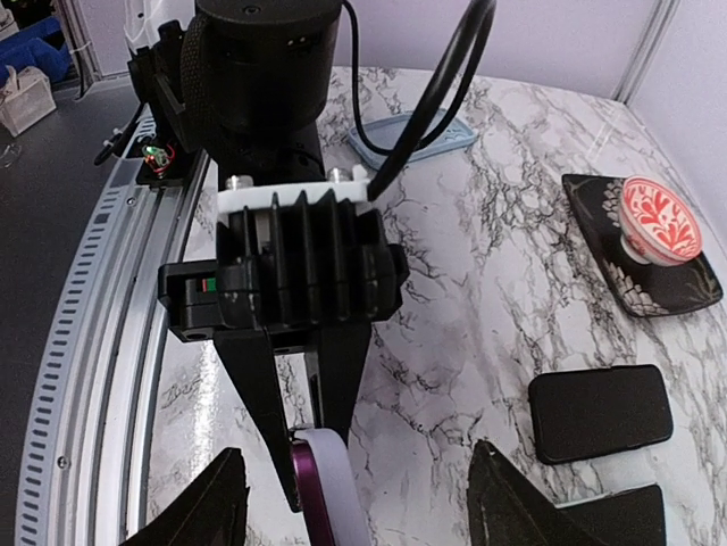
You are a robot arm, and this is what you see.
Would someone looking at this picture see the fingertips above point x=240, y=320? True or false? False.
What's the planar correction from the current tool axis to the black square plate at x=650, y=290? To line the gripper up with the black square plate at x=650, y=290 in its own frame, it should move 31.7 centimeters to the right and 7.9 centimeters down.
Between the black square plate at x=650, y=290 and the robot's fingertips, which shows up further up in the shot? The black square plate at x=650, y=290 is further up in the shot.
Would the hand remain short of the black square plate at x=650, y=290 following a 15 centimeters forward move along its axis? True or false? true
